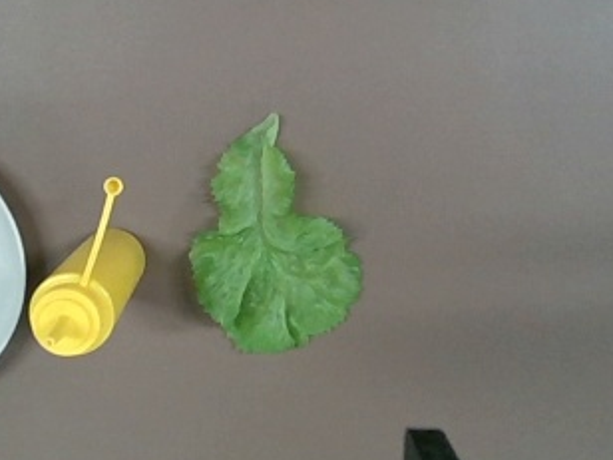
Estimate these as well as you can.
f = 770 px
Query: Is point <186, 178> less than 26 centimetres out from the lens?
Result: No
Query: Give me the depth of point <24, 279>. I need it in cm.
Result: As far as I can tell, point <24, 279> is 52.9 centimetres from the camera.
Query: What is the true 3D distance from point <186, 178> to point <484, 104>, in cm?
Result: Straight-line distance, point <186, 178> to point <484, 104>: 22.0 centimetres.
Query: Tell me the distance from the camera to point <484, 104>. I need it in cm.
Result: The distance between the camera and point <484, 104> comes out to 55.7 centimetres.
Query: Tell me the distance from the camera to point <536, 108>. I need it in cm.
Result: From where the picture was taken, point <536, 108> is about 56.0 centimetres away.
